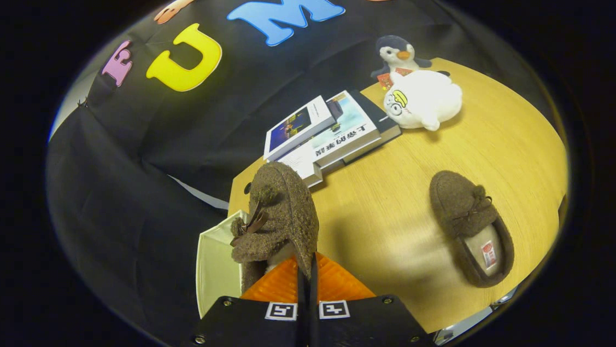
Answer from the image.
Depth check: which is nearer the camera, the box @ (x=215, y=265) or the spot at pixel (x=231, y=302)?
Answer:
the spot at pixel (x=231, y=302)
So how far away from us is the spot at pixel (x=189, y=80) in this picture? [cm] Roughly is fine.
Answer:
50 cm
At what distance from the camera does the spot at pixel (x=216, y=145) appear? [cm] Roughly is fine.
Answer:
76 cm
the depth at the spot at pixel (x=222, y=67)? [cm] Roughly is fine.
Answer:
51 cm
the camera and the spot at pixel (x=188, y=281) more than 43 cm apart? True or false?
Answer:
true
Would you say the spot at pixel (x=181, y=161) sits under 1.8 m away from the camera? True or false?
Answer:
true
